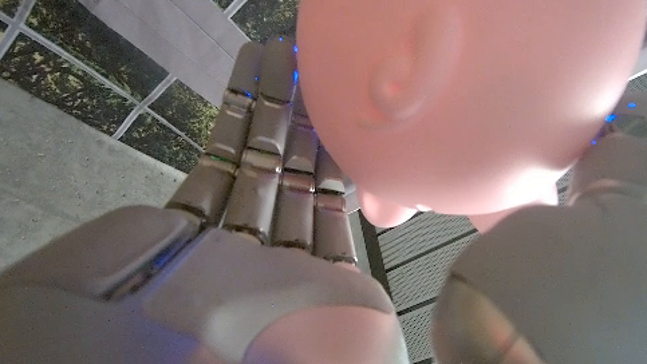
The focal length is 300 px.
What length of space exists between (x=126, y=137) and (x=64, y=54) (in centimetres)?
18.2

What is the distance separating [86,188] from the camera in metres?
0.64

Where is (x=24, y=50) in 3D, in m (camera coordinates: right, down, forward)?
(-0.503, -0.207, 0.543)

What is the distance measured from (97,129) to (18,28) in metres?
0.20

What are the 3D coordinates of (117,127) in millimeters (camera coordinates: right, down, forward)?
(-437, -108, 671)

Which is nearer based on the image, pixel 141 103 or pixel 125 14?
pixel 125 14

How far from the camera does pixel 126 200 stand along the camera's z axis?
2.274 feet

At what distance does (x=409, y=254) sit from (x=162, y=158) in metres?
1.20

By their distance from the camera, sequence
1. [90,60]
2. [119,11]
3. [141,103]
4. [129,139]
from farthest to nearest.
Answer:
[129,139]
[141,103]
[90,60]
[119,11]

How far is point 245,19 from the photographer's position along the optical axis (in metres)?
0.51

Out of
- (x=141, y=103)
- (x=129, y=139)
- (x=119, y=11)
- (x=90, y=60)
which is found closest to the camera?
(x=119, y=11)

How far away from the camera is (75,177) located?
2.061 feet

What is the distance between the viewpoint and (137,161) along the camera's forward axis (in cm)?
73.1

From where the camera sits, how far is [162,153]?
72.9cm

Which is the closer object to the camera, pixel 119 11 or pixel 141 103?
pixel 119 11

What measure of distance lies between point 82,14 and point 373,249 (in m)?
1.44

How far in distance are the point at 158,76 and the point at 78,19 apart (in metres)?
0.13

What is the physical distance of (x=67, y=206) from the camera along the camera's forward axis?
0.61 m

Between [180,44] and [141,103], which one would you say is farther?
[141,103]

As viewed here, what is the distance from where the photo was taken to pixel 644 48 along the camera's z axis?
537 millimetres

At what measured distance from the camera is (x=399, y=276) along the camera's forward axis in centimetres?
150.3

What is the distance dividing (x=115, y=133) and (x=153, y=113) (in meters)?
0.11

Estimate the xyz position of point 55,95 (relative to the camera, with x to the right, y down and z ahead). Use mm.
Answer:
(-509, -153, 610)
